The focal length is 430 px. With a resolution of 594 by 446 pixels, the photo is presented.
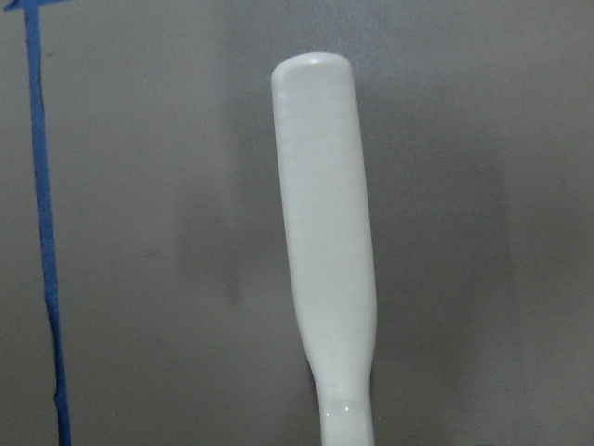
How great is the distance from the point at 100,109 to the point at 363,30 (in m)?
0.169

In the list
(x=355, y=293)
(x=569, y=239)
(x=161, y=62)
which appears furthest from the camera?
(x=161, y=62)

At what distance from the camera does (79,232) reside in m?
0.274

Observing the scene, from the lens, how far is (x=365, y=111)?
251 mm

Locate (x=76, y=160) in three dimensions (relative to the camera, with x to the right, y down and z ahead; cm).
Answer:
(-14.1, -3.9, 27.4)

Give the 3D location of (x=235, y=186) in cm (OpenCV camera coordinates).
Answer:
(-3.8, -2.1, 26.1)

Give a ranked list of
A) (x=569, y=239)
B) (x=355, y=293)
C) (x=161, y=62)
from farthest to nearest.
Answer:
(x=161, y=62)
(x=569, y=239)
(x=355, y=293)

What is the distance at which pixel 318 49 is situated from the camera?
25.3 centimetres

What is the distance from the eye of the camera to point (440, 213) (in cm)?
24.6

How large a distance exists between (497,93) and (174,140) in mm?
191

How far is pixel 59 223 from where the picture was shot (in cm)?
27.6

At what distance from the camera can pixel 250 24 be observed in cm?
25.9

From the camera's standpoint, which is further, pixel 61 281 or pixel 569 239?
pixel 61 281

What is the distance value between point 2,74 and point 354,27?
0.751ft

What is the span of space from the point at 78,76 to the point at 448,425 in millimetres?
310

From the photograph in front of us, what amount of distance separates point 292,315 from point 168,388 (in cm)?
9.2

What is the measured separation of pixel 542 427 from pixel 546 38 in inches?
8.58

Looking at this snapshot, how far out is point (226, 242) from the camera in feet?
0.861

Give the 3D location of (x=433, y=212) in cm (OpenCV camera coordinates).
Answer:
(7.8, -0.5, 24.7)

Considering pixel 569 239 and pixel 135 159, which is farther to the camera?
pixel 135 159

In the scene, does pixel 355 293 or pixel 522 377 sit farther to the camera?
pixel 522 377

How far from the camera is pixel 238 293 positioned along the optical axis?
26.2 centimetres

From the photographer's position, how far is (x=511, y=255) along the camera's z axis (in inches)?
9.51
